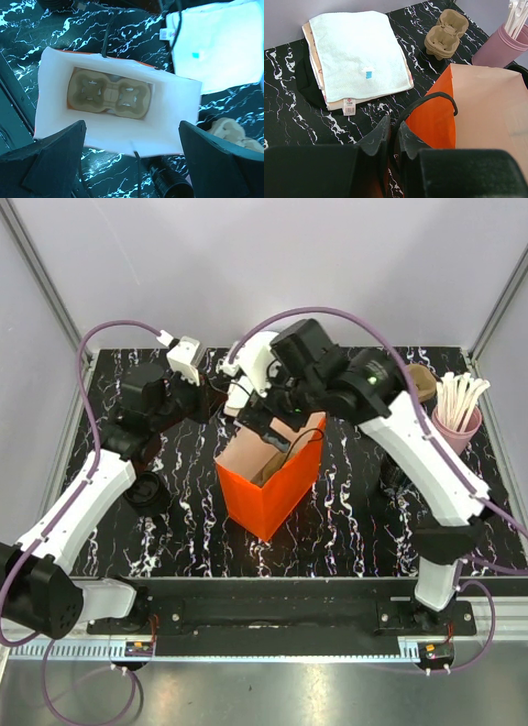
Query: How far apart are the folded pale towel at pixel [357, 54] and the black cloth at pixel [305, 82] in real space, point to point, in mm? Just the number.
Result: 156
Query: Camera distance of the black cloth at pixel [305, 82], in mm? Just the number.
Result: 410
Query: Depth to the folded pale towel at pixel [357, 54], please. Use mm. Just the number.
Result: 453
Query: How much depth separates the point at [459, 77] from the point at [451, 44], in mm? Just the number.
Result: 329
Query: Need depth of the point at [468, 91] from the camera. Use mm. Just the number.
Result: 211
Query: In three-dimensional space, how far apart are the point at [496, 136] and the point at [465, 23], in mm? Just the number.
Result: 527
